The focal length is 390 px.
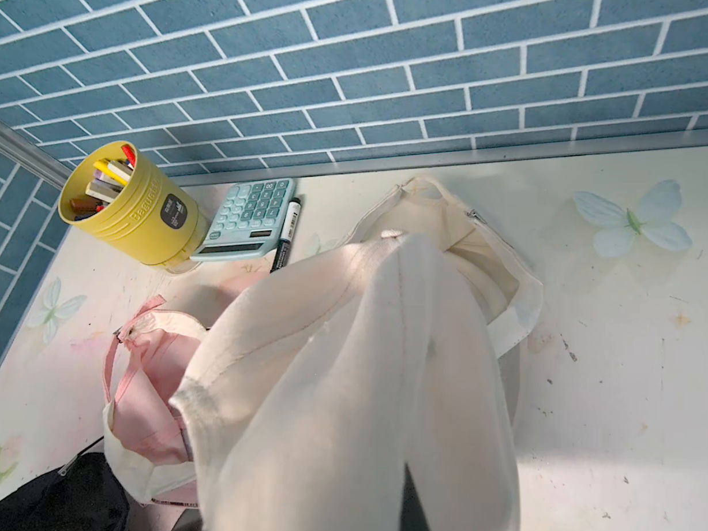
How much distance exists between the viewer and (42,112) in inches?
25.47

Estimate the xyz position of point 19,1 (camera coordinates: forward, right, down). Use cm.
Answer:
(46.6, -38.9, -28.9)

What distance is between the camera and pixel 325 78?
1.584 ft

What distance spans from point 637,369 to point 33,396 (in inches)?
31.13

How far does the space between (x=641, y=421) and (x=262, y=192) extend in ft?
1.720

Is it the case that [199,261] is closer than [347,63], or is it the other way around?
[347,63]

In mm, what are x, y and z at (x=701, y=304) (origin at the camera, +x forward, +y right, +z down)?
(360, 337, 35)

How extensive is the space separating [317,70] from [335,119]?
78mm

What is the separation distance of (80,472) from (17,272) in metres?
0.467

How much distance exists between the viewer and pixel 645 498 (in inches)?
12.57

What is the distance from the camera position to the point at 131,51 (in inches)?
19.71

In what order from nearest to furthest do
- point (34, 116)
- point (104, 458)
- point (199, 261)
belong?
point (104, 458) < point (199, 261) < point (34, 116)

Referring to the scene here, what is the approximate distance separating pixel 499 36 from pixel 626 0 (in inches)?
4.44

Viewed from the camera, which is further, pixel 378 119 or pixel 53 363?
pixel 53 363

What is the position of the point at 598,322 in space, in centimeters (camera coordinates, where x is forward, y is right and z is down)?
(38.4, 24.9, 5.4)

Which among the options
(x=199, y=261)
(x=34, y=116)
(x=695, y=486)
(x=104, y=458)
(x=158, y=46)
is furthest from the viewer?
(x=34, y=116)

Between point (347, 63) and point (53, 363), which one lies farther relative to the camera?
point (53, 363)

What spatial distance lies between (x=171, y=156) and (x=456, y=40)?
20.14 inches

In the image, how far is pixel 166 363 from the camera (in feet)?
1.638

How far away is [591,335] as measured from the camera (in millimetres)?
381

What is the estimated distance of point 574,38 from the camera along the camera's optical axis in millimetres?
380

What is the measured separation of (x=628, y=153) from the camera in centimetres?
44.5

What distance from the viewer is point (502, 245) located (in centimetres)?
39.7
